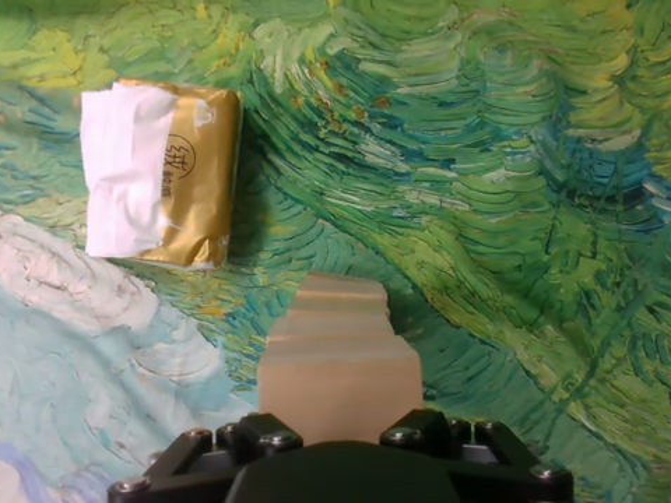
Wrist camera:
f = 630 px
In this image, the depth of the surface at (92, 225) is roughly 47.9 centimeters.
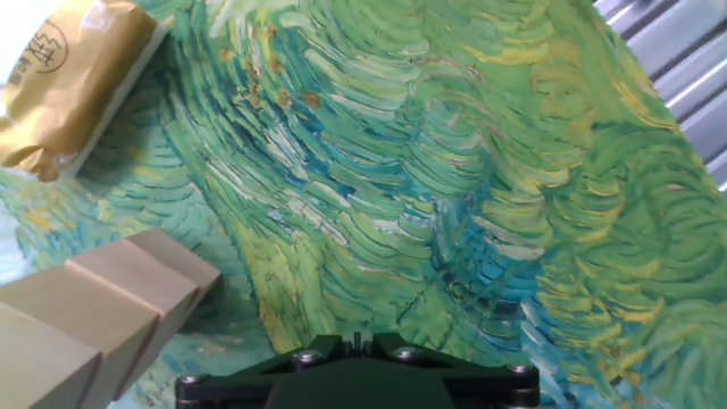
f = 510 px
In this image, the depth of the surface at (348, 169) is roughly 39.4 centimeters.
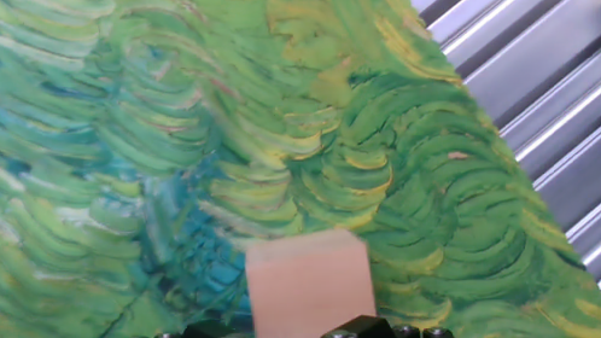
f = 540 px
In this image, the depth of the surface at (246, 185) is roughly 32.1 centimeters.
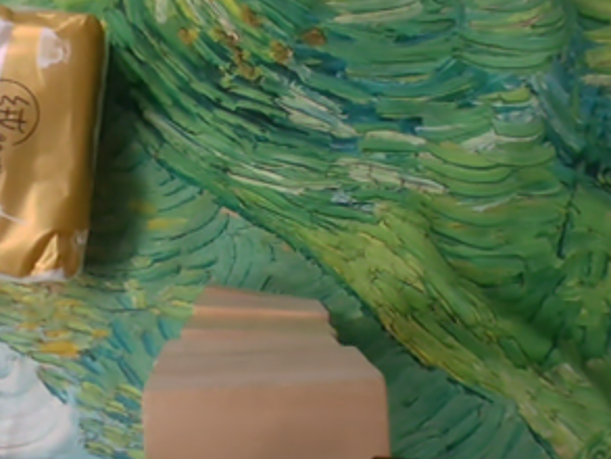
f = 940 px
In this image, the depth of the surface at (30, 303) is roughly 51.4 centimeters.
